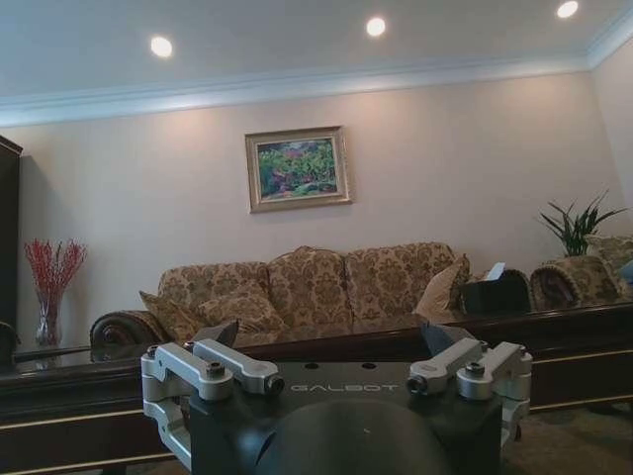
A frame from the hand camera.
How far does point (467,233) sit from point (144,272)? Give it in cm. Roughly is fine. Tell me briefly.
Measured point to point, point (144,272) and point (467,233) are 235 centimetres apart.
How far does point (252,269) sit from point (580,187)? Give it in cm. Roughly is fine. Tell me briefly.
Measured point to point, point (580,187) and point (252,269) are 253 centimetres apart.
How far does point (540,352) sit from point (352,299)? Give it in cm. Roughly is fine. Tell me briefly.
Measured point to point, point (352,299) and point (540,352) are 168 centimetres apart.
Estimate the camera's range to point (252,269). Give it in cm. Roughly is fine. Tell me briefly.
The depth of point (252,269) is 250 centimetres.
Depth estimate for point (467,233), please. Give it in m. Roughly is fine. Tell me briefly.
Point (467,233) appears at a camera distance of 2.83 metres.
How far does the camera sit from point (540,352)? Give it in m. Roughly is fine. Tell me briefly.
The distance from the camera to point (540,352) is 0.77 metres.
